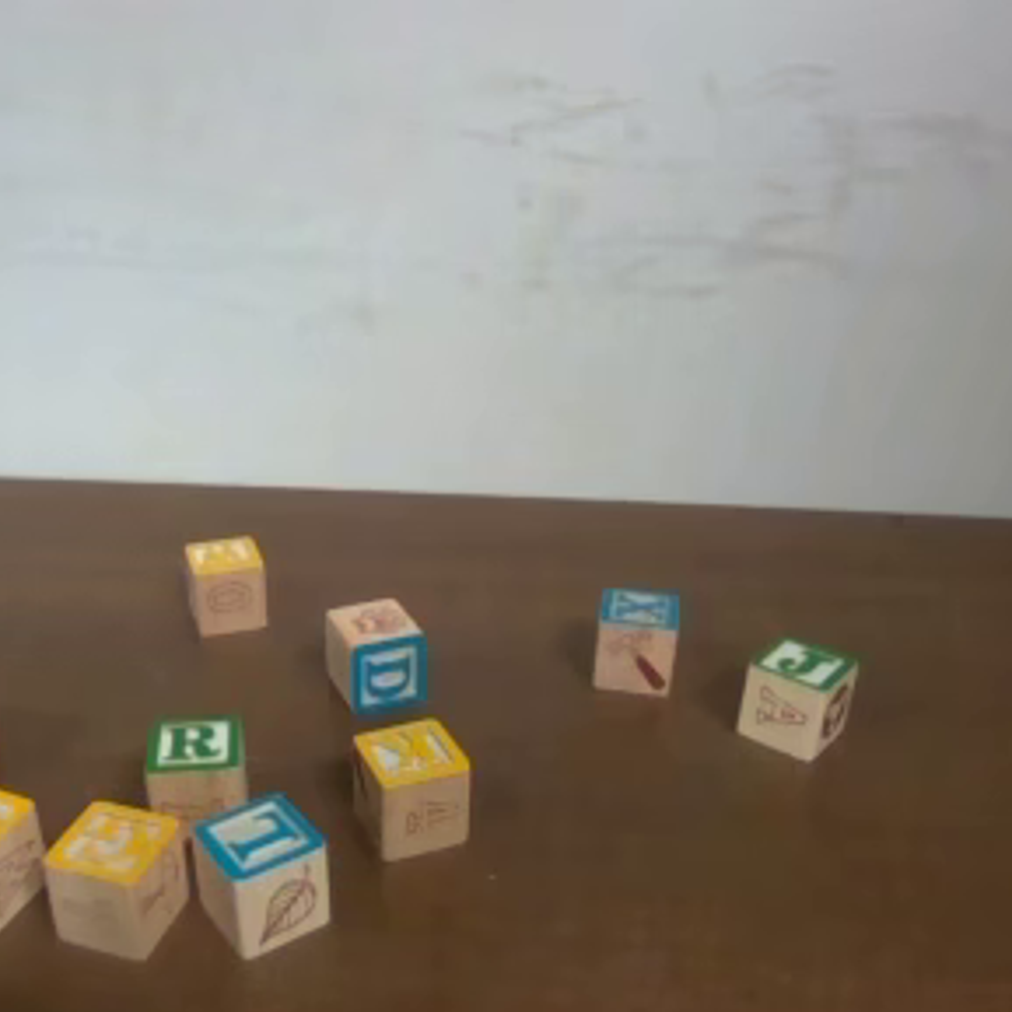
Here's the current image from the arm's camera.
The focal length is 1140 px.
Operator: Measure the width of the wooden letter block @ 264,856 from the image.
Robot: 3.8 centimetres
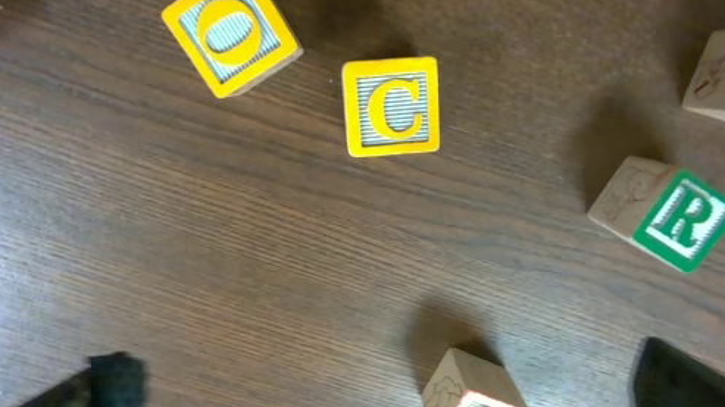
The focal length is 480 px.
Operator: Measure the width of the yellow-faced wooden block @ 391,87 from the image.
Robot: 3.0 centimetres
